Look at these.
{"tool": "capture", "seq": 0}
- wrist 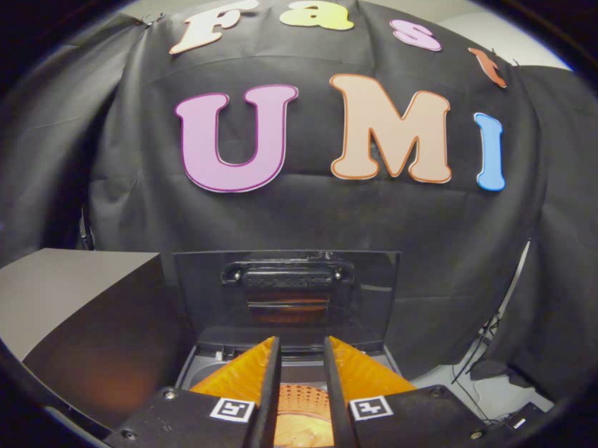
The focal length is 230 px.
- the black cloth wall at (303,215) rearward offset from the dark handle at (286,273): 22 centimeters.
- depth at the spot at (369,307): 34 centimeters.
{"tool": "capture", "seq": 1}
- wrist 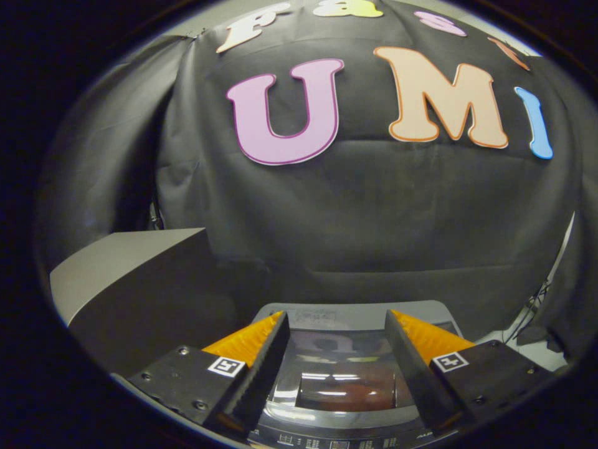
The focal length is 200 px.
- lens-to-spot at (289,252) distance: 55 centimeters.
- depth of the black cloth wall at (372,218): 44 centimeters.
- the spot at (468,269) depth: 40 centimeters.
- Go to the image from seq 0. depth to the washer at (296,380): 30 centimeters.
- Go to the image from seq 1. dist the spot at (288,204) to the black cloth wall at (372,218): 20 centimeters.
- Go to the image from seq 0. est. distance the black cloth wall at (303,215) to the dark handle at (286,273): 24 centimeters.
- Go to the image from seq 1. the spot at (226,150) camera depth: 51 centimeters.
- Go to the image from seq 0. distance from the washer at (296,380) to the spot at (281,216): 40 centimeters.
